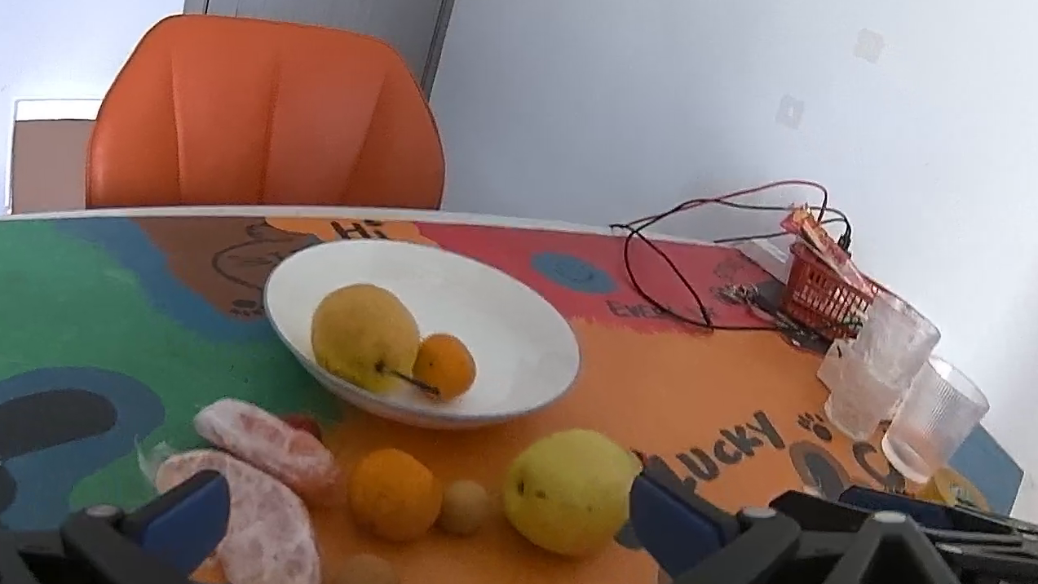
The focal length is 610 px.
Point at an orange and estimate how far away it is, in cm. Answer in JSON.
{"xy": [446, 365], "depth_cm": 33.3}
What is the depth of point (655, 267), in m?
0.697
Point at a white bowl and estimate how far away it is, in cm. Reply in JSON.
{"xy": [522, 310], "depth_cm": 43.9}
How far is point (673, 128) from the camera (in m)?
1.144
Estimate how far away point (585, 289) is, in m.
0.588
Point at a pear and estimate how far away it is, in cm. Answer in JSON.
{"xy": [363, 338], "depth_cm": 30.8}
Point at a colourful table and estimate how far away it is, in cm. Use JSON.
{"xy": [33, 310], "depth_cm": 34.4}
